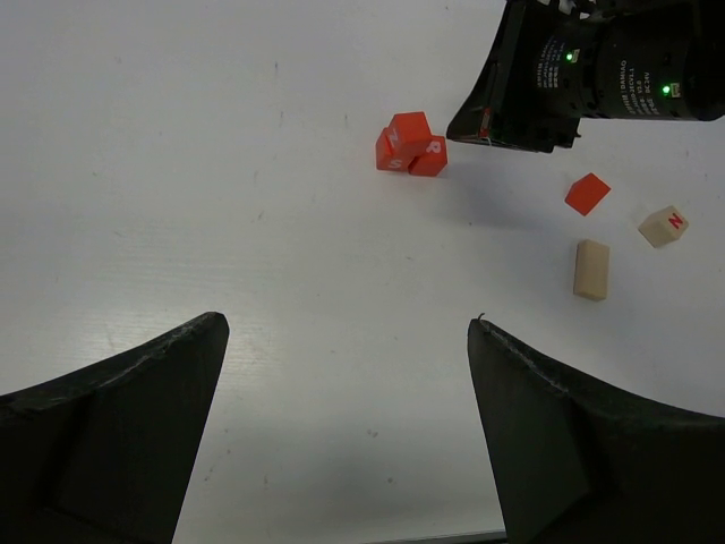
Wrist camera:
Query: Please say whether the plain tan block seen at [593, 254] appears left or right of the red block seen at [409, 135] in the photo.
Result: Right.
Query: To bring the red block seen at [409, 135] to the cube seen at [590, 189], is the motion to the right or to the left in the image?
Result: Right.
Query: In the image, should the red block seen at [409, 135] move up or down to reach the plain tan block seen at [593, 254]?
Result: Down.
